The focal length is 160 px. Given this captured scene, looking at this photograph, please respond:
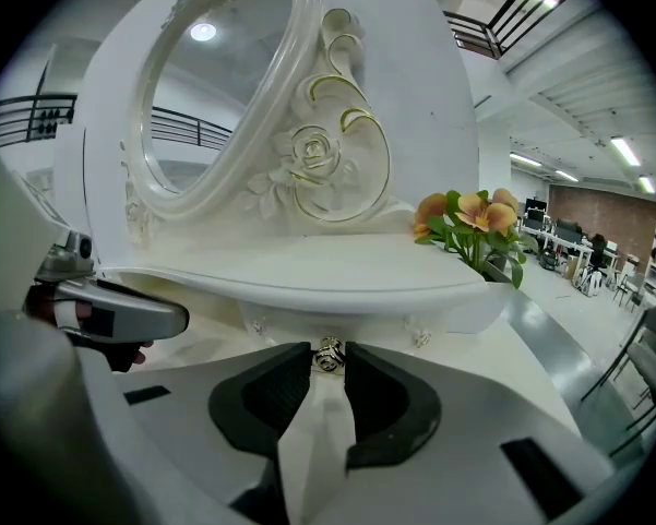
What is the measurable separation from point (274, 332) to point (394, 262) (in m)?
0.106

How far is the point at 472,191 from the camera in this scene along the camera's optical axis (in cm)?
17.8

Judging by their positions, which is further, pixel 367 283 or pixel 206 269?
pixel 206 269

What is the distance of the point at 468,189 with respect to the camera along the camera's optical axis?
17.8 cm

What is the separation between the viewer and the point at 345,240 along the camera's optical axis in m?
0.173

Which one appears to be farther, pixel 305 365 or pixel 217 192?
pixel 217 192

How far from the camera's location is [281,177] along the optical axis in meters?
0.188

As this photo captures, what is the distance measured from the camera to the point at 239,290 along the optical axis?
90 mm

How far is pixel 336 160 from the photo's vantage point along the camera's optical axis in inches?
6.07

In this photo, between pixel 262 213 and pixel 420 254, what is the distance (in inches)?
7.74

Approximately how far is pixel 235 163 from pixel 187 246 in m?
0.175

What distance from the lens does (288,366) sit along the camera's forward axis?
0.076 metres

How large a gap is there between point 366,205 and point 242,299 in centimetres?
15.2

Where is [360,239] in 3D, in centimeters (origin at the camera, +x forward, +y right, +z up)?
(17.3, 3.5, 2.4)

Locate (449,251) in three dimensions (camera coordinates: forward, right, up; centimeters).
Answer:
(12.5, 10.5, 0.9)

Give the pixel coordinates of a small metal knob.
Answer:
[329, 354]

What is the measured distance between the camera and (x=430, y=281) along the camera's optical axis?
3.19 inches

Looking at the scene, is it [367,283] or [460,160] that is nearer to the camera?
[367,283]
